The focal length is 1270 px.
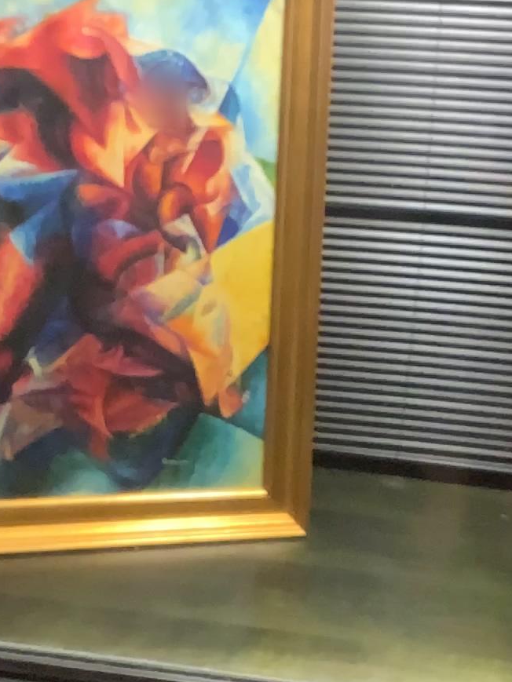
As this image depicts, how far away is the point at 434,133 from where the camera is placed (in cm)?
130

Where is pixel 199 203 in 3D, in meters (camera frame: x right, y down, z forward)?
(-0.07, -0.18, 1.64)

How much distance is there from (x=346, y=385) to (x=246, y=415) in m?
0.17

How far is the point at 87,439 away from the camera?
186cm

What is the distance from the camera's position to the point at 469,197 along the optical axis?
4.41 feet

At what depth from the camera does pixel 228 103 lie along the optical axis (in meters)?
1.79

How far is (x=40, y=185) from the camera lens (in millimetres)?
1692

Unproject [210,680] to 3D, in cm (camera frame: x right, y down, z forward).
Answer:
(-5, 39, 150)

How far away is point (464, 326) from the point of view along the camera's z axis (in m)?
1.82

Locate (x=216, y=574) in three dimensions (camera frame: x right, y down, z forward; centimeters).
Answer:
(-5, 32, 182)

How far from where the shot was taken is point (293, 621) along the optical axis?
5.59ft

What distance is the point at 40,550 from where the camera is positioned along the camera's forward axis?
1.60m

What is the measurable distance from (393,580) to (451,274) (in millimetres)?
446

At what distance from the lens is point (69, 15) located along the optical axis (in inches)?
71.2
